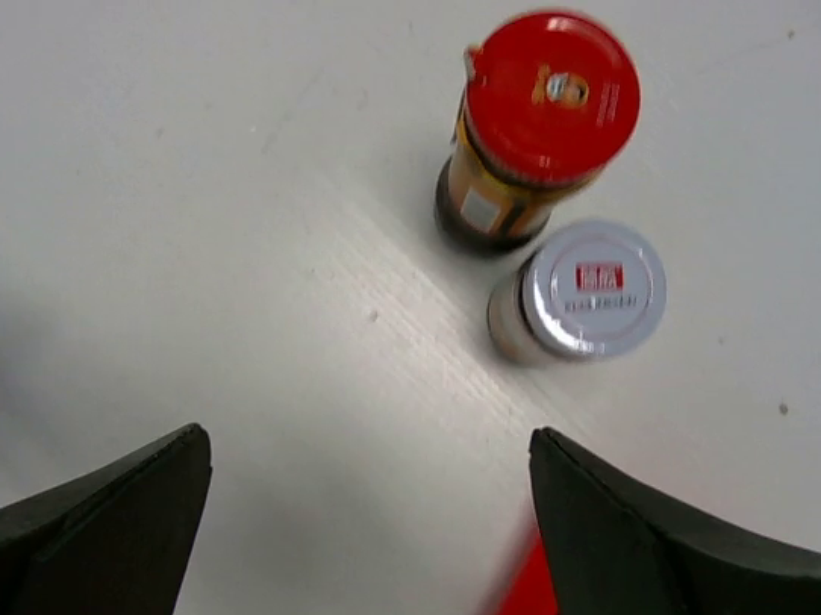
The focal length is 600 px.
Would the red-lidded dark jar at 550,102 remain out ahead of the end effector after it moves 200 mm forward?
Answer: No.
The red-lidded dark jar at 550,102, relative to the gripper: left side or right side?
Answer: Right.
